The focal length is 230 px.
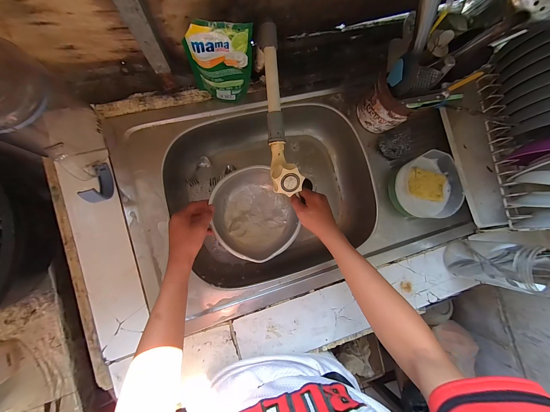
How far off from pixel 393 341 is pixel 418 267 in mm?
268

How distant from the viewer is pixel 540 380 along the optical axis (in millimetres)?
767

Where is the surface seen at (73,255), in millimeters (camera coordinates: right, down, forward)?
(-382, 95, 439)

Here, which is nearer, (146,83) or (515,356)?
(146,83)

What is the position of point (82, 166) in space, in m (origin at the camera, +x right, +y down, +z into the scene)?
(-0.364, -0.074, 0.437)

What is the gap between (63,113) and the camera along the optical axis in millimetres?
457

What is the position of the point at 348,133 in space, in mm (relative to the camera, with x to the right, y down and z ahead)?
(187, -184, 589)

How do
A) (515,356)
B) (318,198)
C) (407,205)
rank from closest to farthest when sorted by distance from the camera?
(318,198) < (407,205) < (515,356)

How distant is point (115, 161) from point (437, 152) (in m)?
0.70

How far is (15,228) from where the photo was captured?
0.41 metres

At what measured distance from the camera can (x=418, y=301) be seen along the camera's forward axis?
21.45 inches

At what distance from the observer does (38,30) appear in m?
0.35

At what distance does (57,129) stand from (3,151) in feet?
0.84

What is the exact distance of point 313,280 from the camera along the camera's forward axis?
0.51 m

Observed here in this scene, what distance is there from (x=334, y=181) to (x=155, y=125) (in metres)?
0.47

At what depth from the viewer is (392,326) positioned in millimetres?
348

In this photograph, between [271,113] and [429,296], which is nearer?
[271,113]

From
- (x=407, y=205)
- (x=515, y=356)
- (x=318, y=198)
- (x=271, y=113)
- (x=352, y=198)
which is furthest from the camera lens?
(x=515, y=356)

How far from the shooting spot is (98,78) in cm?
48.2

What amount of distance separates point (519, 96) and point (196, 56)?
26.09 inches

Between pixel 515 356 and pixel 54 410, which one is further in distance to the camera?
pixel 515 356

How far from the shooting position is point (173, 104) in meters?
0.49

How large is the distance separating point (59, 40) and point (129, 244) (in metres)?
0.36
